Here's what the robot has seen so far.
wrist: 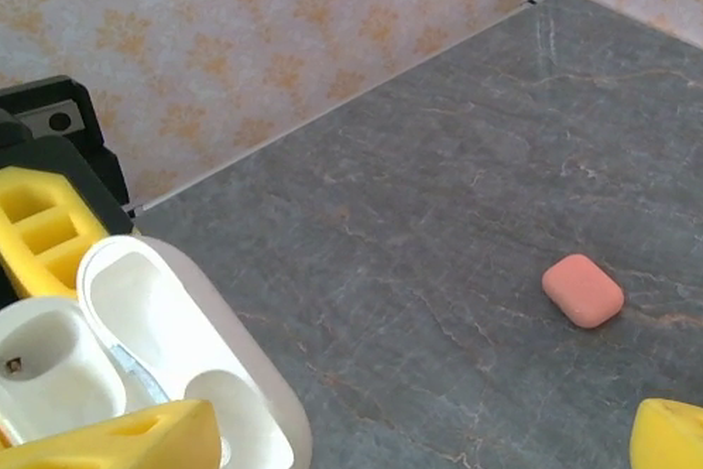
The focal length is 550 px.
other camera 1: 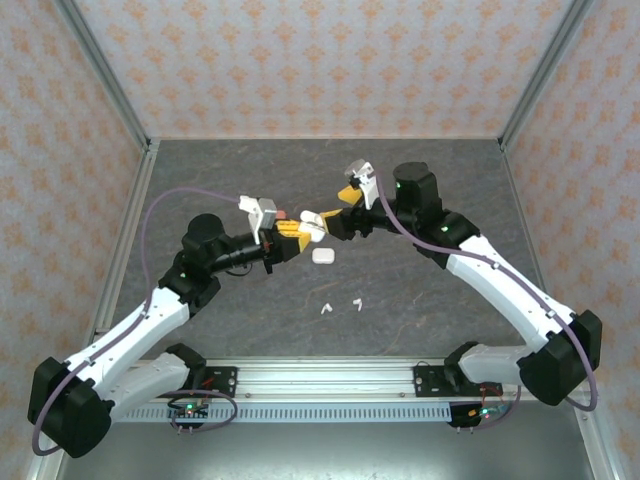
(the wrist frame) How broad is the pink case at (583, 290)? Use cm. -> Approximately 6.0 centimetres.
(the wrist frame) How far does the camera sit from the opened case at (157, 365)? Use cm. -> Approximately 10.5 centimetres.
